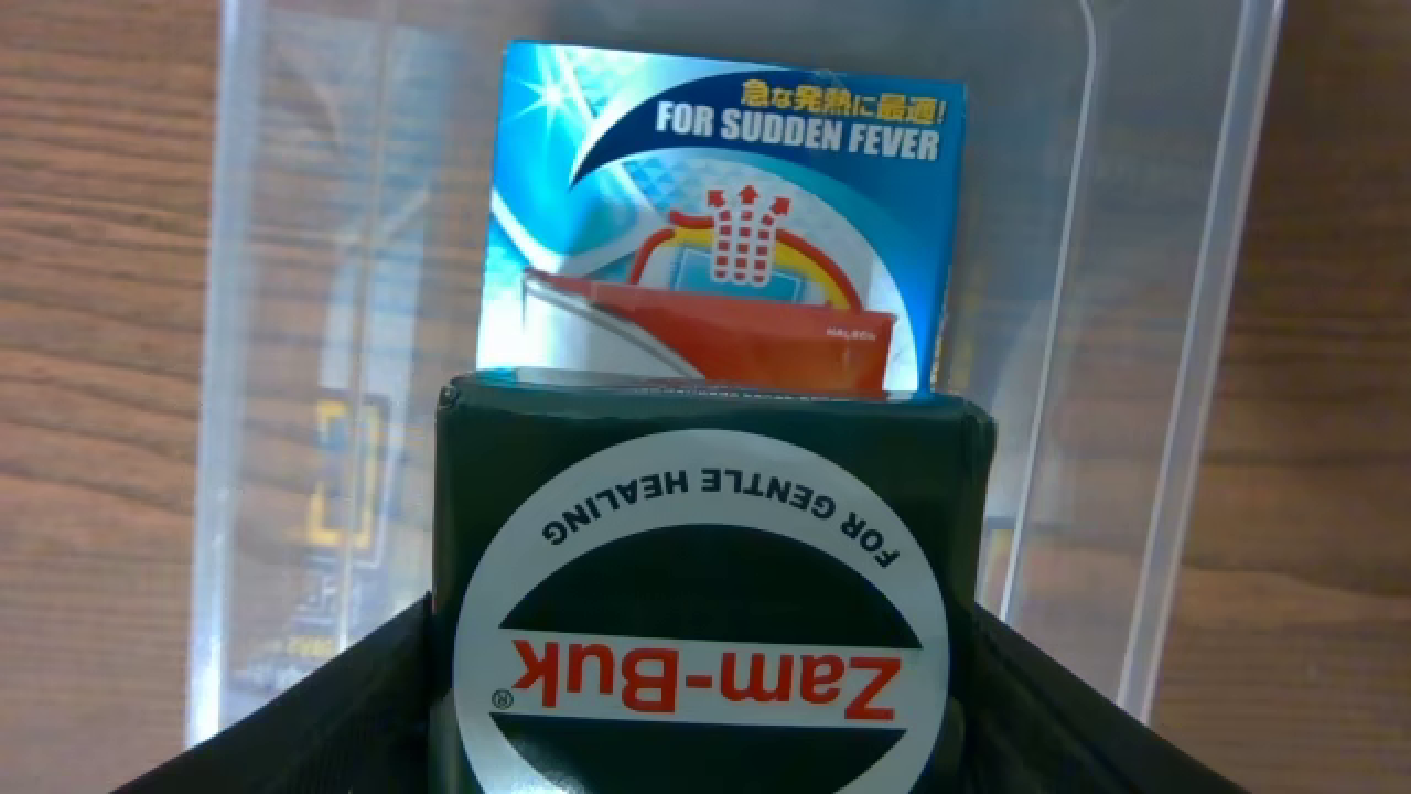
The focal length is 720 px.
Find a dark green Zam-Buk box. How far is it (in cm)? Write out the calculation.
Pixel: (708, 539)
Edge pixels: (436, 580), (971, 592)
Size in pixels = √((971 - 436)² + (592 - 580)²) = 535 px
Physical size ≈ 6.0 cm
Depth = focal length · physical size / size in pixels = 720 · 6.0 / 535 = 8.1 cm
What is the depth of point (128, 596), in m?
0.202
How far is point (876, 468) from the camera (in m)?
0.078
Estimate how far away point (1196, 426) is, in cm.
19.5
